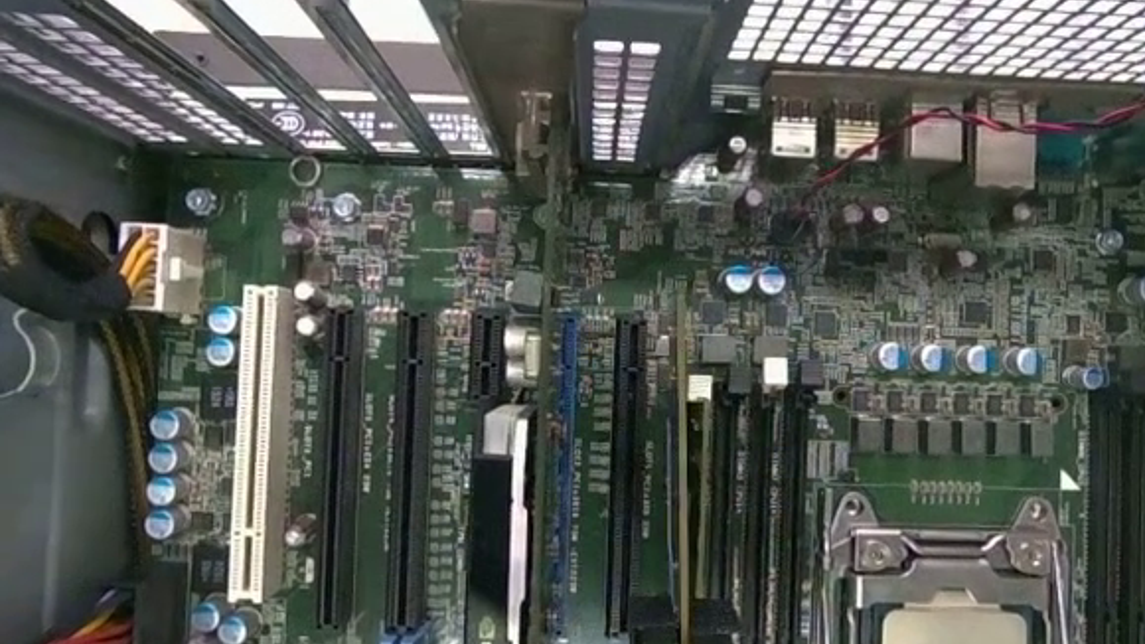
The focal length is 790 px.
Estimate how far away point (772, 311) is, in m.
0.232
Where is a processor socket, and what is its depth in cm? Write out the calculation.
Pixel: (948, 639)
Edge pixels: (813, 617), (1070, 625)
Size in pixels = √((1070 - 813)² + (625 - 617)²) = 257 px
True size ≈ 7.6 cm
Depth = focal length · true size / size in pixels = 790 · 7.6 / 257 = 23.4 cm
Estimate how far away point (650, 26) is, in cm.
13.0
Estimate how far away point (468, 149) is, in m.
0.215
